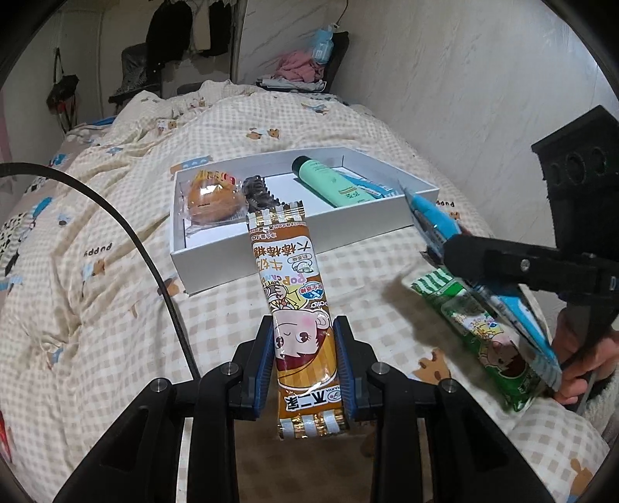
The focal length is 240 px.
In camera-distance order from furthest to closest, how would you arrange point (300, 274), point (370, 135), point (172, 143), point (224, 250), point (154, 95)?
point (154, 95) > point (370, 135) > point (172, 143) > point (224, 250) > point (300, 274)

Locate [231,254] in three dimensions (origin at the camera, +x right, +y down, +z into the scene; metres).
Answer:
(-0.049, -0.007, 0.156)

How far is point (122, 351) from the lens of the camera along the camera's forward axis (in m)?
0.152

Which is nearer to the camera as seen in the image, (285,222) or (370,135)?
(285,222)

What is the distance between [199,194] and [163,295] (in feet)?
0.351

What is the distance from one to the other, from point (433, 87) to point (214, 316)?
107.7cm

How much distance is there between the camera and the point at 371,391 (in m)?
0.070

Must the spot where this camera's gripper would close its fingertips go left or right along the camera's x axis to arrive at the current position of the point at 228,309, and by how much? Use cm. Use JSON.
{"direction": "left", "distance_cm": 4.7}

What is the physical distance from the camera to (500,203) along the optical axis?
0.541 meters

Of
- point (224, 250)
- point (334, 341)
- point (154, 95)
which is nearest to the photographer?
point (334, 341)

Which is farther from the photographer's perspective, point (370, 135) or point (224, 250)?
point (370, 135)

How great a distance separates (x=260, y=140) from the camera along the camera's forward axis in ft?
1.412

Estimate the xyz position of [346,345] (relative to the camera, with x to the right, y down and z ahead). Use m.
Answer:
(0.018, 0.034, 0.094)

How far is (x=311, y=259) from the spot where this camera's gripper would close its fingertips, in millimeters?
38

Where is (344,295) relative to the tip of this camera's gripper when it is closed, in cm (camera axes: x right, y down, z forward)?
(2.7, -1.4, 2.3)

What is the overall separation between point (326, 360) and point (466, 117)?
926 mm

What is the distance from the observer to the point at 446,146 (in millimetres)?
700

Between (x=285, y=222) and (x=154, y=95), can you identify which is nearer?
(x=285, y=222)

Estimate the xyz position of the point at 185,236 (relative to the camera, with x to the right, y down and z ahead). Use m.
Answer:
(-0.116, -0.027, 0.213)

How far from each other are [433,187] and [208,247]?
0.768ft

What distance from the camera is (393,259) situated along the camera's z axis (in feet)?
0.634

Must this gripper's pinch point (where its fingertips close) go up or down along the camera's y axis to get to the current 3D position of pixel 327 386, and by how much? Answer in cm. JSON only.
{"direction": "down", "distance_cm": 1.9}

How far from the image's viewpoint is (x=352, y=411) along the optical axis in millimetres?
66

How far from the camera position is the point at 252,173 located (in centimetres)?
31.4

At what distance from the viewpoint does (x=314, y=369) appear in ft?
0.325

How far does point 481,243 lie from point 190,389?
0.411ft

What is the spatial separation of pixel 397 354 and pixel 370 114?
43.40 inches
